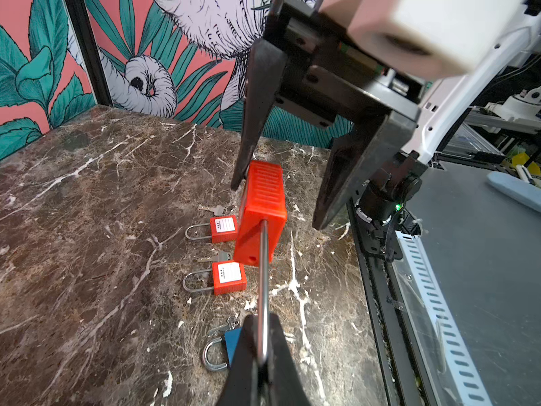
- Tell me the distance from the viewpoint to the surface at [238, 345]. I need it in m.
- 0.077 meters
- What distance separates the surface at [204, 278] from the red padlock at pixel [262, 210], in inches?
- 10.6 inches
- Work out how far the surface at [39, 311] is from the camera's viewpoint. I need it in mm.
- 271 millimeters
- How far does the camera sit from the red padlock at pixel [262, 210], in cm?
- 10.4 centimeters
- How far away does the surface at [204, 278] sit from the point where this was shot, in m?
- 0.336 meters
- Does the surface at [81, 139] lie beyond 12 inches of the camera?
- Yes
